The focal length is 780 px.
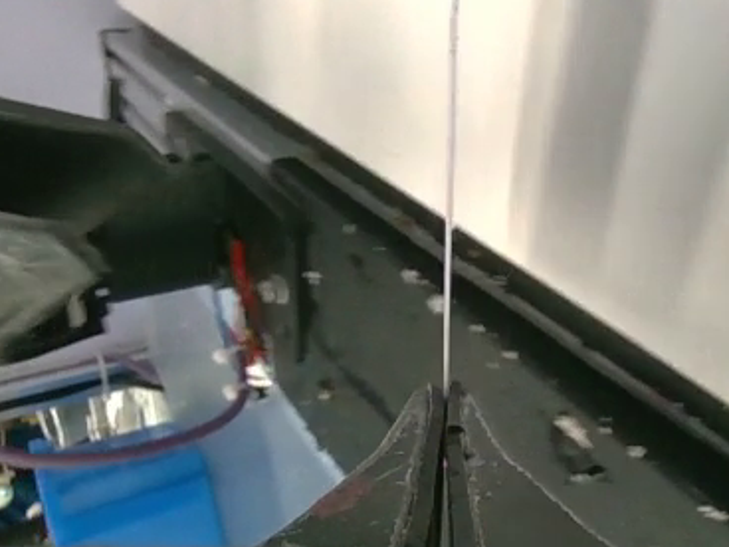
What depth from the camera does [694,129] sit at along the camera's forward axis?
0.136 meters

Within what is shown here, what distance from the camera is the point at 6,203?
188mm

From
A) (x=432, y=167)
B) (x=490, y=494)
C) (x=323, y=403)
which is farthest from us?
(x=323, y=403)

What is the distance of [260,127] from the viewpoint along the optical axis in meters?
0.365

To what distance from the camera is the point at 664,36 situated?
0.139 meters

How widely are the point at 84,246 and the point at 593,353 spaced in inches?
4.49

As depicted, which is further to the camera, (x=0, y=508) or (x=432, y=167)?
(x=0, y=508)

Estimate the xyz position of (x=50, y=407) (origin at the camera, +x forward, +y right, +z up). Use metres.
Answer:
(0.758, -0.289, -0.125)

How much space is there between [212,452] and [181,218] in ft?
0.860

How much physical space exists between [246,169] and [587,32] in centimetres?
22.3

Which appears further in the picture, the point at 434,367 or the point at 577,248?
the point at 434,367

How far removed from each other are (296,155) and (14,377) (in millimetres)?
507

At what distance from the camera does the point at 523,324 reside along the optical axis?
0.205 m

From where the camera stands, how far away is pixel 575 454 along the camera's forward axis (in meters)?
0.186

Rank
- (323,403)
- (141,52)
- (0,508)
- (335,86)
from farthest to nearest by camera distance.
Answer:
(0,508) → (141,52) → (323,403) → (335,86)

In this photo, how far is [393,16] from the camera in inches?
9.04

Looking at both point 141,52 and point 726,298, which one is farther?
point 141,52

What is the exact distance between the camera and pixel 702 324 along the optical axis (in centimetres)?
14.4

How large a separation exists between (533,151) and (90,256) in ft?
0.324

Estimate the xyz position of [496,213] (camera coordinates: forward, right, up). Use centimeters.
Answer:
(20.1, 3.5, 1.6)

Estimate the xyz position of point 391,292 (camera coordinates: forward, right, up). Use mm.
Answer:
(265, 10, -6)

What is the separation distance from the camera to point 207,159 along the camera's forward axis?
395mm

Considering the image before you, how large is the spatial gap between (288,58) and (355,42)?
0.204 ft
